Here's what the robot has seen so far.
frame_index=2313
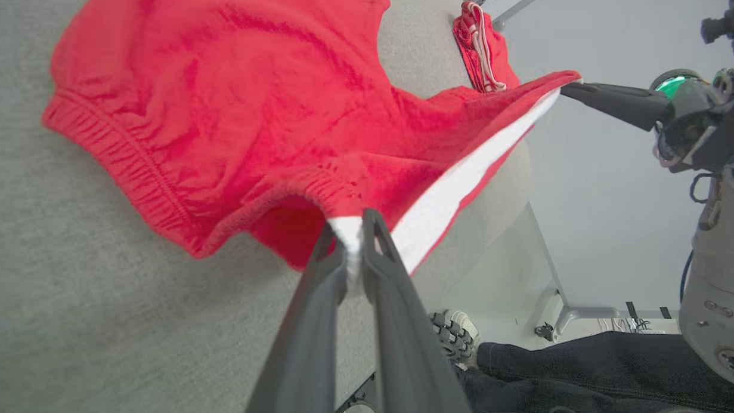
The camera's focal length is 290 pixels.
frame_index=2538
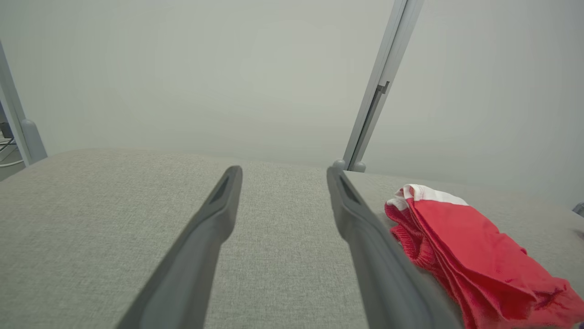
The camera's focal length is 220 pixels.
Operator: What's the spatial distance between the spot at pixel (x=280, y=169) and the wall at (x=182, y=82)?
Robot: around 417 mm
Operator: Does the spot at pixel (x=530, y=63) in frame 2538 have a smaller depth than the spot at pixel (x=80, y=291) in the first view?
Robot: no
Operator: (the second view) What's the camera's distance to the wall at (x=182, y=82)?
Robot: around 609 mm
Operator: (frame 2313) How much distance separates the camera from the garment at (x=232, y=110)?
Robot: around 179 mm
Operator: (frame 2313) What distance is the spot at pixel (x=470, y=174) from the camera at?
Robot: around 141 mm
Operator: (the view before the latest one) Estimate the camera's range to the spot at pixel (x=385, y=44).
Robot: around 302 mm
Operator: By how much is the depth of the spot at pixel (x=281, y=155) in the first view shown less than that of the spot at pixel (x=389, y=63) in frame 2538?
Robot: 402 mm
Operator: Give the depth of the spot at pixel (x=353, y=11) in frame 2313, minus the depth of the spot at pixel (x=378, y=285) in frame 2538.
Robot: 209 mm
